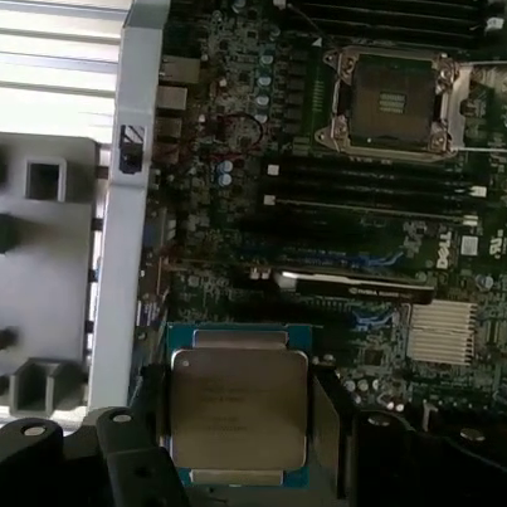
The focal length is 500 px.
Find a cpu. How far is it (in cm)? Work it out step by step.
Position in the image: (238, 409)
Endpoints: (237, 485), (240, 326)
Size in the image = √((240 - 237)² + (485 - 326)²) = 159 px
Real size ≈ 5.0 cm
Distance = focal length · real size / size in the image = 500 · 5.0 / 159 = 15.7 cm
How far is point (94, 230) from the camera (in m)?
0.378
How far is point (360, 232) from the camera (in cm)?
35.5
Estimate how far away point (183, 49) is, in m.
0.347
